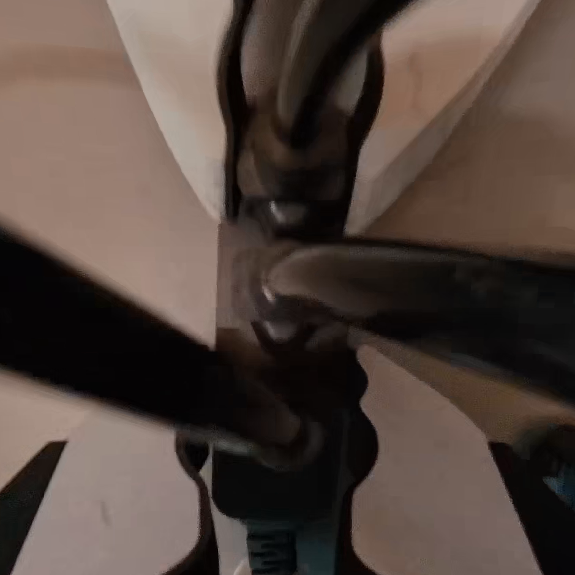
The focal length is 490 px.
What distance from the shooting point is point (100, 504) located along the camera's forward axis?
2.87 inches

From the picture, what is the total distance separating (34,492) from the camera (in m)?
0.07

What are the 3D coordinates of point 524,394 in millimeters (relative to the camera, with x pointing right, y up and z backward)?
(82, -39, -167)

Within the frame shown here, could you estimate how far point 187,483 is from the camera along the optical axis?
0.08 meters

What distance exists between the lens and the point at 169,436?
0.09m

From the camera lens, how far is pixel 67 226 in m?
0.17

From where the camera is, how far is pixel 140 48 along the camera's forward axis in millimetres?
101

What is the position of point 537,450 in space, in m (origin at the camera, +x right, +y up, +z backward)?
(0.079, -0.053, -0.150)

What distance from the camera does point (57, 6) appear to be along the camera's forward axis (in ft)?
0.55

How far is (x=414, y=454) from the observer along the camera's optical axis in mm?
86

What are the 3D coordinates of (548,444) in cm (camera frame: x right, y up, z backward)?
(8.1, -5.0, -14.7)

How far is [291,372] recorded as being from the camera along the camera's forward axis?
10.6cm
